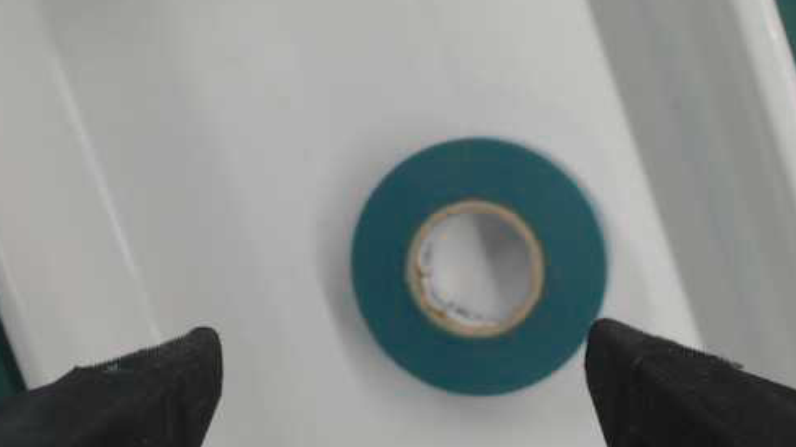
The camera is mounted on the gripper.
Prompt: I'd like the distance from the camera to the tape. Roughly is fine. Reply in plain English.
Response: Maybe 0.28 meters.

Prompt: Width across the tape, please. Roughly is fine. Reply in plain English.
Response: It's about 0.07 meters across.

